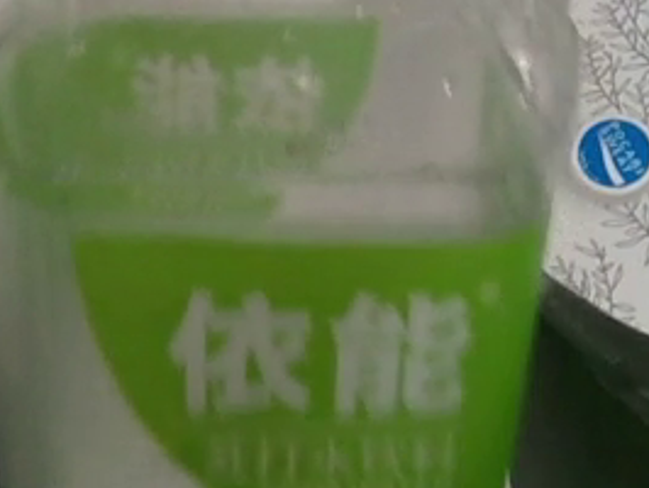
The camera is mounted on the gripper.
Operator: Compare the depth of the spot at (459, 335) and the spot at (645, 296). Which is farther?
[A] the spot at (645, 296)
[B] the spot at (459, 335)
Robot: [A]
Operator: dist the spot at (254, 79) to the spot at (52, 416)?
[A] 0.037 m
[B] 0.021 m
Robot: [A]
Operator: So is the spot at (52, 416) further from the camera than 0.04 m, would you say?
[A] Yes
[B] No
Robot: [A]
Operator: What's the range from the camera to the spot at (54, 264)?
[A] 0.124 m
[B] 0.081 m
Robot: [B]
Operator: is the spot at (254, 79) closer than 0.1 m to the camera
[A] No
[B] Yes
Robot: [B]
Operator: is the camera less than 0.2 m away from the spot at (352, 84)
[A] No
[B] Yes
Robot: [B]
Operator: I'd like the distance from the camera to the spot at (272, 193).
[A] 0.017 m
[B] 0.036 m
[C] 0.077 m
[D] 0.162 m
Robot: [C]
